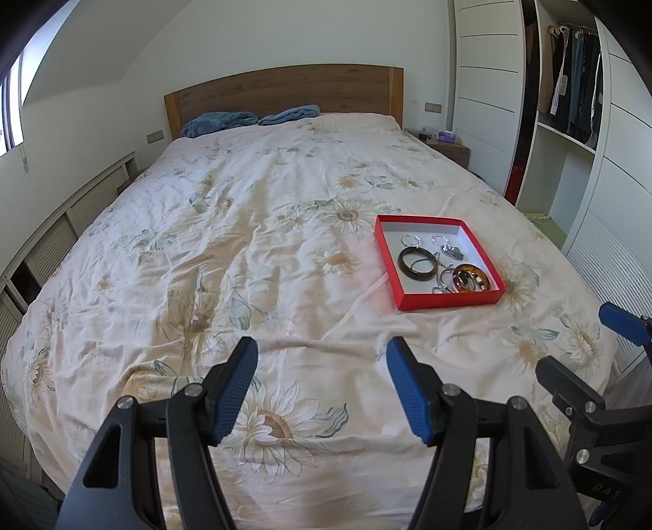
Given 100 centimeters, is the wooden headboard seen at (285, 92) nearer the camera than that?

No

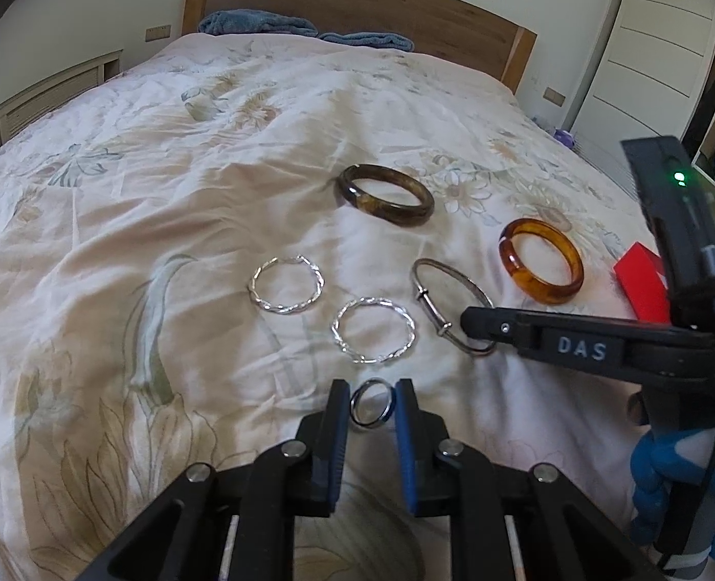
Given 30 centimeters, is the spot at (186, 215) nearer the camera than that?

Yes

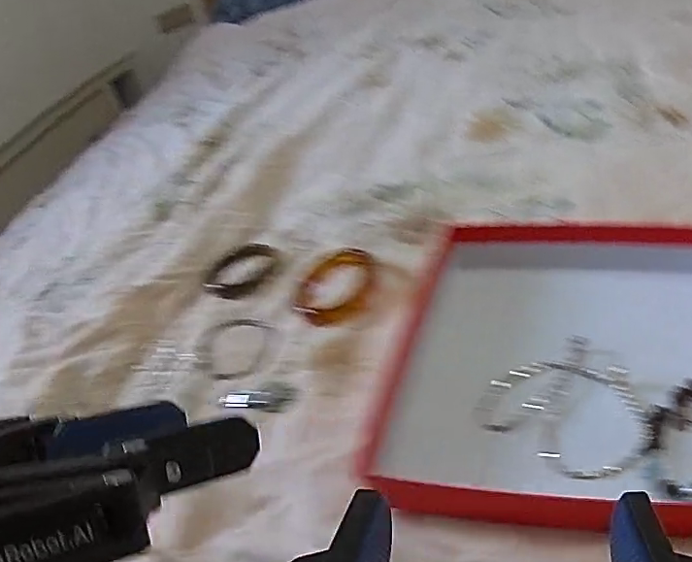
Given 40 centimeters, is the spot at (288, 177) nearer the camera than that?

No

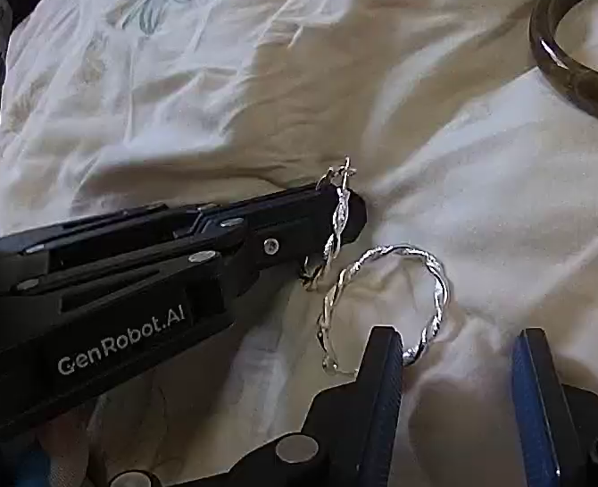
Given 38 centimeters, is the spot at (207, 93) nearer the camera than that?

Yes

